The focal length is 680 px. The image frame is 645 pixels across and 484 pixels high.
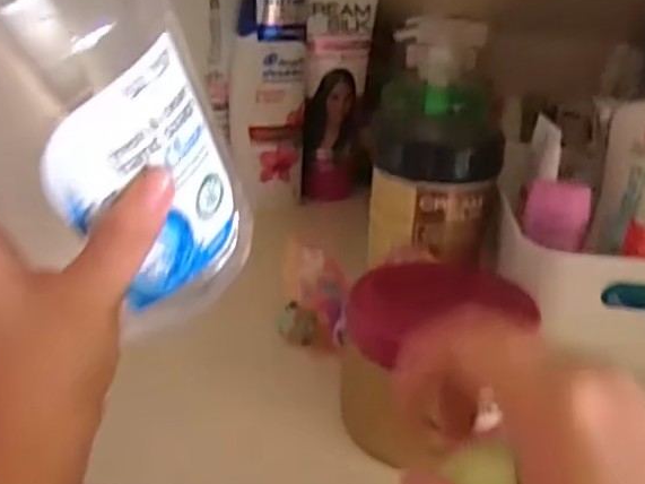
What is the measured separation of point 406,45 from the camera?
0.74 metres

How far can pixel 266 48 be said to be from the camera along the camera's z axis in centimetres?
66.8

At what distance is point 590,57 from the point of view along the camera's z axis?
81.0 cm

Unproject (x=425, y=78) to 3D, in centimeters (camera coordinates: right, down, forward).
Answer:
(9.0, -13.9, 62.8)

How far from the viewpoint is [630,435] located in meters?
0.18

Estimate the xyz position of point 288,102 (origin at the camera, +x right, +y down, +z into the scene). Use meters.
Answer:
(-0.033, -0.131, 0.690)

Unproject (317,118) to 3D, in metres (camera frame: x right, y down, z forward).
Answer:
(-0.005, -0.123, 0.736)

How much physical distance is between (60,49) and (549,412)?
19.3 cm

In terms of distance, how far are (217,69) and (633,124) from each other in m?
0.38

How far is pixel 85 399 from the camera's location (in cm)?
24.8

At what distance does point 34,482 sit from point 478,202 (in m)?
0.34

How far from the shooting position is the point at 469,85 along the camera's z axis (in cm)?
61.8

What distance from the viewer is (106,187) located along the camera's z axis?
244 millimetres

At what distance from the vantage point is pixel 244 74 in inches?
26.67

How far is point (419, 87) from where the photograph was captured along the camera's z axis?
63.0cm
